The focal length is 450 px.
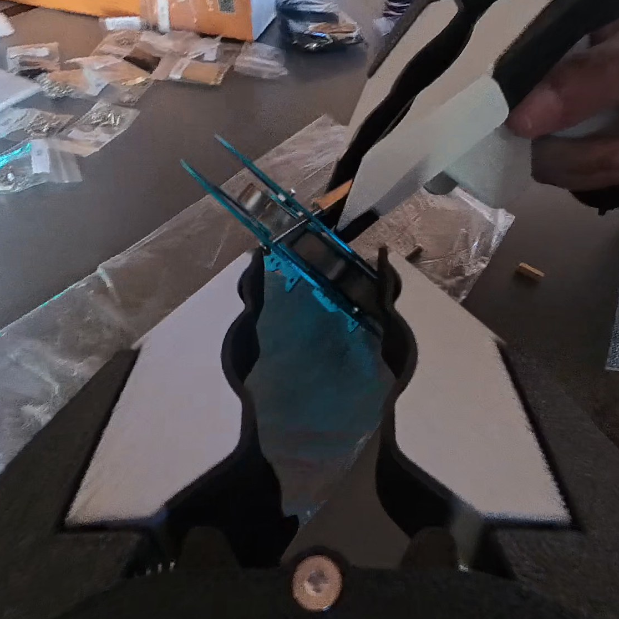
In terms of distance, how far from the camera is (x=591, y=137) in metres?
0.18

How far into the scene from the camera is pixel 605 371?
231 millimetres

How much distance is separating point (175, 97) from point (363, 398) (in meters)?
0.29

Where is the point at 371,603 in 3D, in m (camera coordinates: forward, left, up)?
(0.051, -0.007, -0.033)

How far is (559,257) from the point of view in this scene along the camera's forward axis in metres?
0.28

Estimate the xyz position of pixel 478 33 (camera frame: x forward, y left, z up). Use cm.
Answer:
(13.9, -5.5, 8.9)

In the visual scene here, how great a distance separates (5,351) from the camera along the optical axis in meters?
0.22

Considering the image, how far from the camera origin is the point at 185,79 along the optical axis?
0.38 m

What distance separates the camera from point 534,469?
0.224 ft

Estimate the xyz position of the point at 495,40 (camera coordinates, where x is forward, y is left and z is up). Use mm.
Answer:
(131, -57, 82)

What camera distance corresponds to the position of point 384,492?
0.08m

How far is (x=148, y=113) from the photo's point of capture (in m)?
0.35

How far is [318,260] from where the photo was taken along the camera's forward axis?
14.4cm
